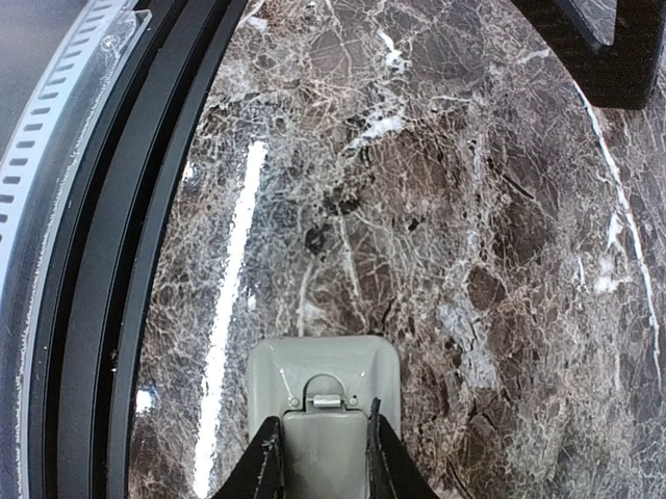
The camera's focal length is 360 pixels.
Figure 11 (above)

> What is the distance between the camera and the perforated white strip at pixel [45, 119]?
Close to 148 mm.
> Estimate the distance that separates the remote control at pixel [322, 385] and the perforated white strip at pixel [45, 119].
Around 197 mm.
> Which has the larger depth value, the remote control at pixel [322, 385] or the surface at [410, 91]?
Looks like the surface at [410, 91].
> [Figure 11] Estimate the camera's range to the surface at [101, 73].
The surface at [101, 73] sits about 152 mm away.
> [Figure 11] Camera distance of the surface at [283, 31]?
It's roughly 160 mm from the lens.
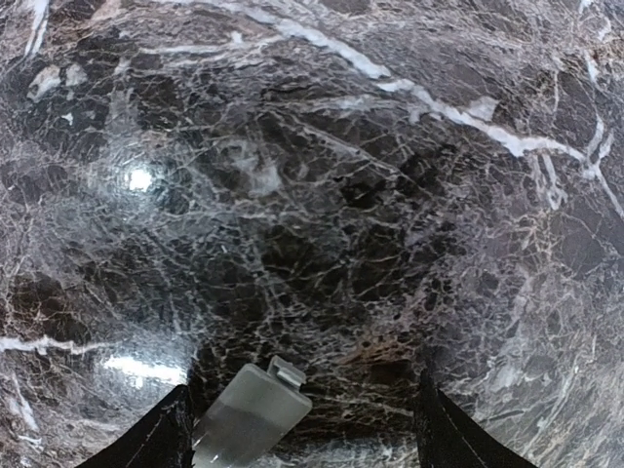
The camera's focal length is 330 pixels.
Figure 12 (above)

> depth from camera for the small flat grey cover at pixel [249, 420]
It's roughly 90 mm from the lens.
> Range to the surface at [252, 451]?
About 92 mm from the camera.
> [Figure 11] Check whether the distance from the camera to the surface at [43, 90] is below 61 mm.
No
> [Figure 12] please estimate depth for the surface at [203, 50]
It's 91 mm away.
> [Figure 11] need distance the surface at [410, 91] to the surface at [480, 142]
Straight line: 39 mm.
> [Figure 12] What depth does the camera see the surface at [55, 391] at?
It's about 94 mm away.
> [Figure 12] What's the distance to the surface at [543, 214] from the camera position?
It's roughly 98 mm from the lens.
